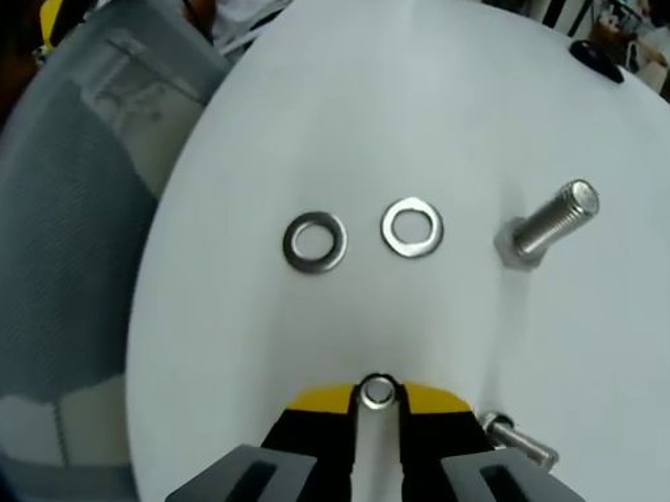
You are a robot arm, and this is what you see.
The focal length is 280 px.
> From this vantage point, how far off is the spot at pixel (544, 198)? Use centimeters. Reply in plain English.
Around 14.6 cm.
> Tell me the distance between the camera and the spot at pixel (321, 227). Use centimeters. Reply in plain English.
Somewhere near 15.6 cm.
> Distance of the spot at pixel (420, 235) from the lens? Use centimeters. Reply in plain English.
The spot at pixel (420, 235) sits about 14.8 cm away.
